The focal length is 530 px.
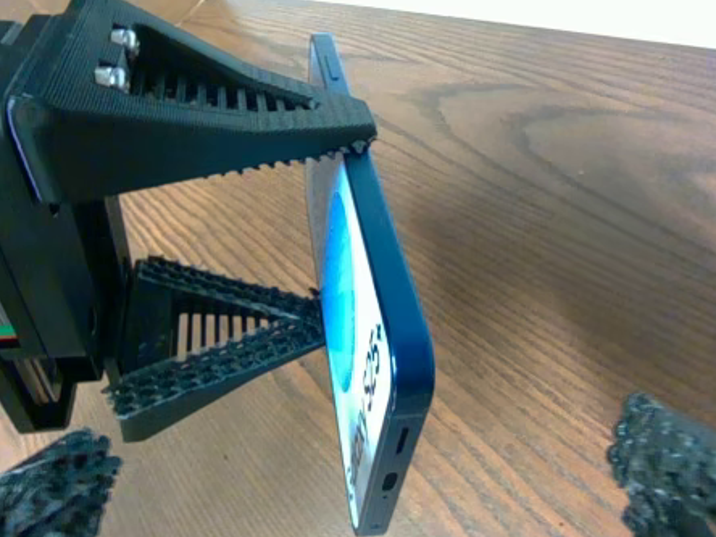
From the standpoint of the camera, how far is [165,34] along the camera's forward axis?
12.3 cm

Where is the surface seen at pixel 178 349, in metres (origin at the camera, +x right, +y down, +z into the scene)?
(-0.062, 0.028, 0.178)

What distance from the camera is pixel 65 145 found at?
88mm

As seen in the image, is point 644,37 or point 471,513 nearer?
point 471,513

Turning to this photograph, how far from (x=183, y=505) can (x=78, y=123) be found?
293mm

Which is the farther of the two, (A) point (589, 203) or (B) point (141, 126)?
(A) point (589, 203)

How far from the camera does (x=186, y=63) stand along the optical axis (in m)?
0.126

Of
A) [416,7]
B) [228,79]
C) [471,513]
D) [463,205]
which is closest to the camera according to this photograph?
[228,79]

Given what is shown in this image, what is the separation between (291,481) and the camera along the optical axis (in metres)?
0.298

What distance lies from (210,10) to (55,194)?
2.483 ft

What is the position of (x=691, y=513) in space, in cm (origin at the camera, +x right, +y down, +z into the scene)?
(4.6, 3.4, 7.3)

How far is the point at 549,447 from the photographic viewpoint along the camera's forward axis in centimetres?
25.5

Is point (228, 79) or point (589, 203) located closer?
point (228, 79)

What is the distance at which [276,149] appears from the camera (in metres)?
0.115

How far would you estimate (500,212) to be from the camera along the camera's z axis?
0.344m

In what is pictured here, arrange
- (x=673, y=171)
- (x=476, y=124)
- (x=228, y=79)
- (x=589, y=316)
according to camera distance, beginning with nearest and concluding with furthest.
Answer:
(x=228, y=79) → (x=589, y=316) → (x=673, y=171) → (x=476, y=124)

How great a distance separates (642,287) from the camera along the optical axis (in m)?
0.279

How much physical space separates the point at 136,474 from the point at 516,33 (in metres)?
0.445

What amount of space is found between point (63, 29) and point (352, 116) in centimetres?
6.4

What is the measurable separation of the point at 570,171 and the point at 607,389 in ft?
0.476

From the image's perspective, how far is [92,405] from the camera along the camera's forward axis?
39.6cm

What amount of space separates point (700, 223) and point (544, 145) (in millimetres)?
110

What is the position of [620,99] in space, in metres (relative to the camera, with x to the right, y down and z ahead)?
(0.175, -0.114, 0.354)
